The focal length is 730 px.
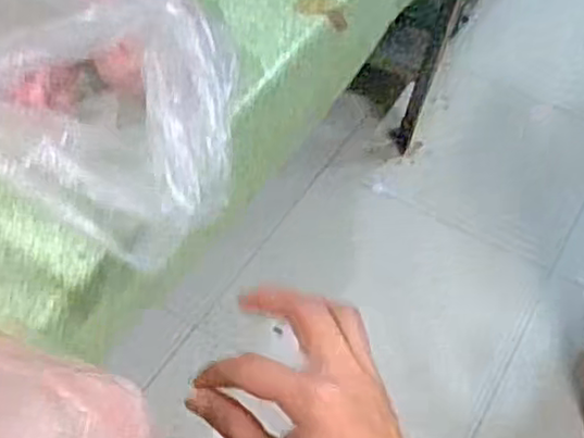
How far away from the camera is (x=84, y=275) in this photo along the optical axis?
0.583m

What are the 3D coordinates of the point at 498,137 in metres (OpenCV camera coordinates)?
(0.509, -0.192, 1.933)

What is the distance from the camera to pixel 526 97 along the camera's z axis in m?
2.050

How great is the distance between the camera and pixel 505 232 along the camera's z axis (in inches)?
68.60

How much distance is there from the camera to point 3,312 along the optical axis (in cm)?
54.5

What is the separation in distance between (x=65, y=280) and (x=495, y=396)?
48.72 inches

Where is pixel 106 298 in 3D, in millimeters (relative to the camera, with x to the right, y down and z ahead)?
(-165, 71, 625)

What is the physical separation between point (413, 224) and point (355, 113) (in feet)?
1.122

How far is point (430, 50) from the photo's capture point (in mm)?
1875

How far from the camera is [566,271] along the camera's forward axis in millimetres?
1652

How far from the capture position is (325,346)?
1.156ft

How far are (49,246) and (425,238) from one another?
1243 mm

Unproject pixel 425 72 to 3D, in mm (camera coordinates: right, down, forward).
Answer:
(318, -347, 1892)

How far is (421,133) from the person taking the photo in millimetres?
2029

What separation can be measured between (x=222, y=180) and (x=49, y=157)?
0.433 ft

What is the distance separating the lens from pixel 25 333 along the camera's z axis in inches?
21.17

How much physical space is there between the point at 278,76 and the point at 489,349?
3.341 feet

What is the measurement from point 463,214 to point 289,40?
3.461 ft
